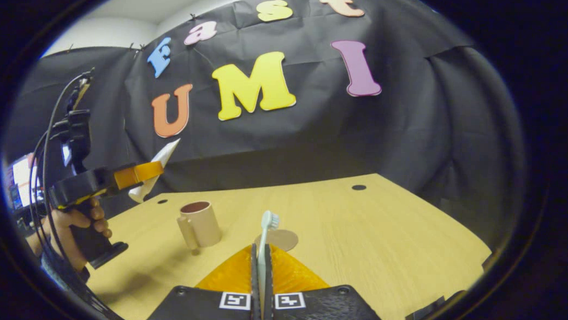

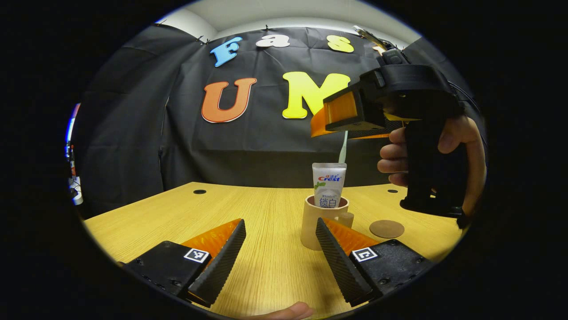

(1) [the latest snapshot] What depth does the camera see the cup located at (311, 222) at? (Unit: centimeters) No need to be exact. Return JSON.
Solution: {"estimate_cm": 20}
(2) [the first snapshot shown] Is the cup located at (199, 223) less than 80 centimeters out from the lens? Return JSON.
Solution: {"estimate": true}
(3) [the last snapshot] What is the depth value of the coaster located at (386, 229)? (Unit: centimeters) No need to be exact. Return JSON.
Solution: {"estimate_cm": 22}
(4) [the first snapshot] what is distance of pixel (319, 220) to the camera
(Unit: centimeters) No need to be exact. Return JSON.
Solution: {"estimate_cm": 41}
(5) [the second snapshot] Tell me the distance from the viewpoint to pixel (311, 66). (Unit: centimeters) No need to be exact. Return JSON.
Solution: {"estimate_cm": 56}
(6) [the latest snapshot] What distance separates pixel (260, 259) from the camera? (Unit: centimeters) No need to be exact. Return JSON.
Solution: {"estimate_cm": 17}
